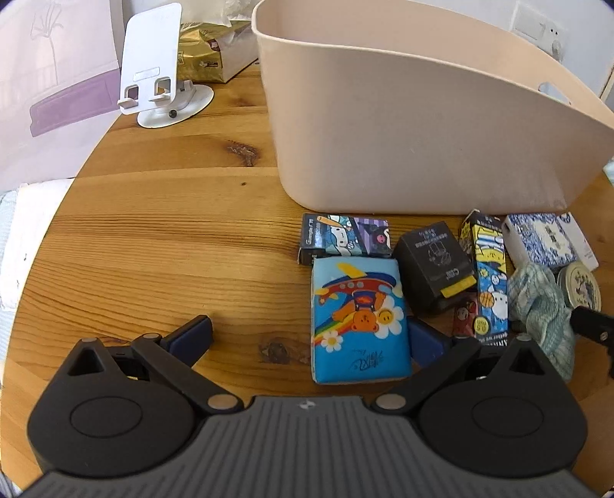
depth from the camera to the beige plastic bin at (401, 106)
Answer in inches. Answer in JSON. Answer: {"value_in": 4.1}
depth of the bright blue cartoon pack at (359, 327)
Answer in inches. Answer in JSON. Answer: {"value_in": 5.1}
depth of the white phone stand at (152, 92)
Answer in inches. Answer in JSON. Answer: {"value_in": 8.3}
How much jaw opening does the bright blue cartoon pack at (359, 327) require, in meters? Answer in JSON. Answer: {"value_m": 0.046}
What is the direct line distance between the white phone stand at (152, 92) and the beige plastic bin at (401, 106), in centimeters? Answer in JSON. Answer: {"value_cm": 23.4}
